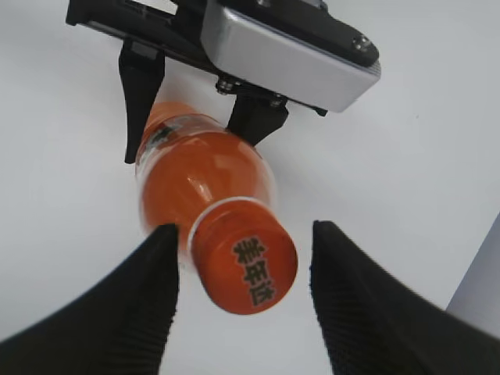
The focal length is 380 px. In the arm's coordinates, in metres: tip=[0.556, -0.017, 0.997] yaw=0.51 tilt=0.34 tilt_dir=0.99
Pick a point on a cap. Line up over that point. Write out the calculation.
Cap: at (246, 263)
Going straight down, the gripper lands at: (248, 253)
Error right in the picture ≈ -0.003 m
Error up in the picture ≈ 0.002 m
Picture right, in the arm's axes = (cos(yaw), sin(yaw)) = (cos(0.51), sin(0.51)) = (0.873, 0.488)
Picture up, in the arm's axes = (-sin(yaw), cos(yaw)) = (-0.488, 0.873)
Move = error right * picture right + error up * picture up = -0.003 * (0.873, 0.488) + 0.002 * (-0.488, 0.873) = (-0.004, 0.000) m
Target = tip + move = (0.556, -0.017) + (-0.004, 0.000) = (0.552, -0.017) m
Distance to move = sqrt((-0.004)^2 + 0.000^2) = 0.004 m
Lined up before the move (within 0.02 m)? 0.004 < 0.02, so yes
